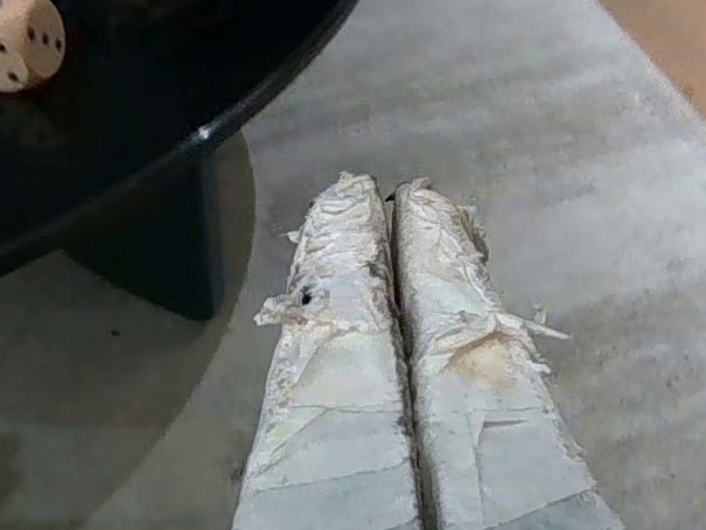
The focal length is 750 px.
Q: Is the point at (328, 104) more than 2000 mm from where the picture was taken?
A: no
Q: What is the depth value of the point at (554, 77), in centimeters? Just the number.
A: 110
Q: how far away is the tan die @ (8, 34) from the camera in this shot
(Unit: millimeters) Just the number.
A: 428
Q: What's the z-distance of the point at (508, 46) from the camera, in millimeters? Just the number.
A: 1142
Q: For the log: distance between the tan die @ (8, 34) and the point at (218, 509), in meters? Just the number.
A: 0.48
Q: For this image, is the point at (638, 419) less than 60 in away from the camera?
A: yes
